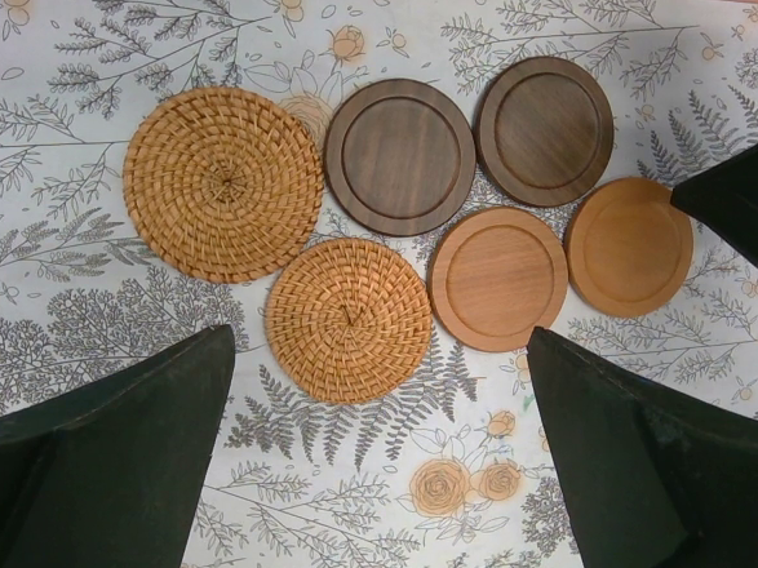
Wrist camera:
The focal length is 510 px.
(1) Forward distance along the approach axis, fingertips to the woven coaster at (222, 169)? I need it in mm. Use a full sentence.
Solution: Ignoring sideways offset, the woven coaster at (222, 169) is ahead of the fingertips along the approach axis by 141 millimetres.
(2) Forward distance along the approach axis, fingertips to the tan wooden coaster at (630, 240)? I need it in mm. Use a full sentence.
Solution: Ignoring sideways offset, the tan wooden coaster at (630, 240) is ahead of the fingertips along the approach axis by 144 millimetres.
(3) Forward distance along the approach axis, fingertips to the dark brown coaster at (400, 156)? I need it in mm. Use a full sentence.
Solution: Ignoring sideways offset, the dark brown coaster at (400, 156) is ahead of the fingertips along the approach axis by 159 millimetres.
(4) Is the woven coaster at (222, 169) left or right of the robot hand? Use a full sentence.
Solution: For alignment with the woven coaster at (222, 169), the direction of travel is left.
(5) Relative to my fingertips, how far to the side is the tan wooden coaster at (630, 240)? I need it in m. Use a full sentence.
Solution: The horizontal offset in the image from the tool tip to the tan wooden coaster at (630, 240) is 0.157 metres to the right.
